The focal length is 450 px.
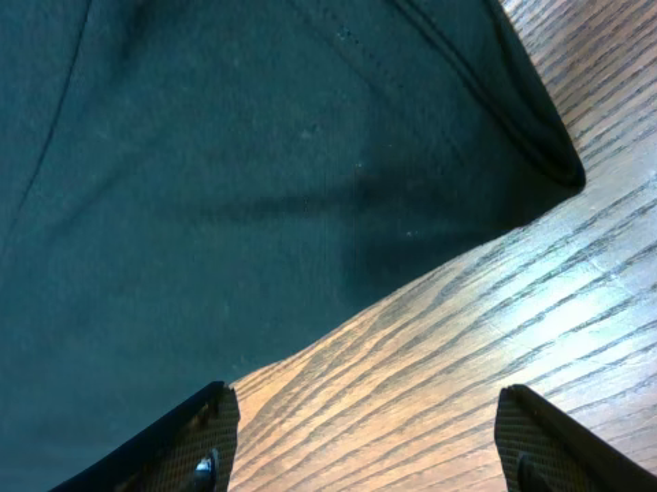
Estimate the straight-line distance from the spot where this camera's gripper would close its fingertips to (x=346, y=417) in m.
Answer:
0.115

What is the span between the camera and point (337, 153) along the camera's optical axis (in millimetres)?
132

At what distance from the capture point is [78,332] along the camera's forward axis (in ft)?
0.730

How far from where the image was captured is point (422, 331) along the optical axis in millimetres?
160

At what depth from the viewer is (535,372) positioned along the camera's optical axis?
15.1cm

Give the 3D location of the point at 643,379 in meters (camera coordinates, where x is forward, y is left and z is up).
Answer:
(0.137, -0.104, -0.044)

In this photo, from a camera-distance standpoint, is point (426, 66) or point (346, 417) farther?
point (346, 417)

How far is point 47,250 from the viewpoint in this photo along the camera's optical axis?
0.674 feet

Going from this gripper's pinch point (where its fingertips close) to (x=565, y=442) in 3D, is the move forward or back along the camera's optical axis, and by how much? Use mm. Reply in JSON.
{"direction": "back", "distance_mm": 31}

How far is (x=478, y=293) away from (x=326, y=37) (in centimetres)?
9.1

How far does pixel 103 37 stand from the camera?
0.461 ft

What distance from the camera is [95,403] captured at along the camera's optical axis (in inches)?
9.83

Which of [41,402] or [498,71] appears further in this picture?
[41,402]

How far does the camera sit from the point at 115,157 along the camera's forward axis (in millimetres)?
164

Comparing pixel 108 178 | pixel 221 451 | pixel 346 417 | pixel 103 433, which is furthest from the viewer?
pixel 103 433

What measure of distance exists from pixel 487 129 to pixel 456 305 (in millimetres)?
62

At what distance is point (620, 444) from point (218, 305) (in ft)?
0.527

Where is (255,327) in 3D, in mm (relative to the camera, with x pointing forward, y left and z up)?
(179, 28, -32)

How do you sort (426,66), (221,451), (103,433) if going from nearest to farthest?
(221,451), (426,66), (103,433)

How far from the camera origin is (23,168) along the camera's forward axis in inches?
7.28

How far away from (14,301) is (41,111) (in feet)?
0.378

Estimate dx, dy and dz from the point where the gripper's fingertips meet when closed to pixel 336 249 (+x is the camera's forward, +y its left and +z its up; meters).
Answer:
(0.055, 0.005, 0.033)

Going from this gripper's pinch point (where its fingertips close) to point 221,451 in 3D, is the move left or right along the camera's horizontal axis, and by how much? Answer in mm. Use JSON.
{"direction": "left", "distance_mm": 29}

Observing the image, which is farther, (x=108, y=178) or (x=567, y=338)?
(x=108, y=178)

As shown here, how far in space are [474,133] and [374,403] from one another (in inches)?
4.88

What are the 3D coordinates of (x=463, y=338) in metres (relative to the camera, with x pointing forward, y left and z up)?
(0.155, -0.048, -0.033)

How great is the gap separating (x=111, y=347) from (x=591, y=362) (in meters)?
0.204
